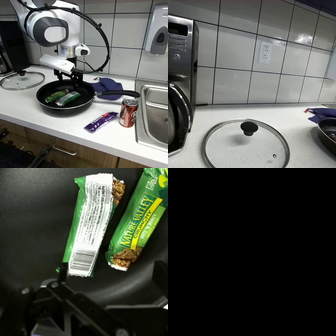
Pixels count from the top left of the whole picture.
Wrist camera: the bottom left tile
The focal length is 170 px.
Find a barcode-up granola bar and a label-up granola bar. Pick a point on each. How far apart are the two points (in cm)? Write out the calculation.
Barcode-up granola bar: pixel (89, 224), depth ≈ 18.6 cm
Label-up granola bar: pixel (141, 219), depth ≈ 19.4 cm
Offset across the image ≈ 5.9 cm
Depth offset = 19.4 − 18.6 = 0.8 cm
Total distance = √(offset across the image² + depth offset²) = √(5.9² + 0.8²) = 6.0 cm
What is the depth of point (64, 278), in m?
0.131
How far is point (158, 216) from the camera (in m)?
0.198
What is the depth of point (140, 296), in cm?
24.5
